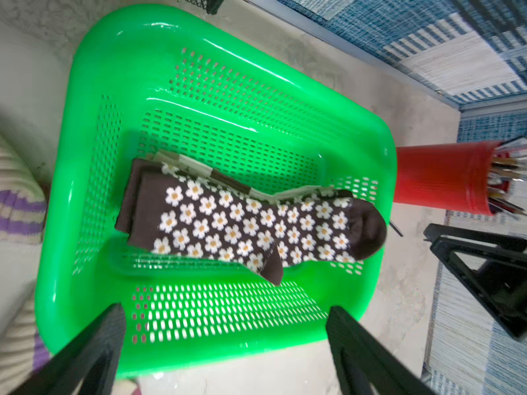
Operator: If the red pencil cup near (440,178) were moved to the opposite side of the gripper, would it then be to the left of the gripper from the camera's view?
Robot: yes
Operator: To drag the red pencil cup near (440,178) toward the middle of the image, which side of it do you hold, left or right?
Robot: left
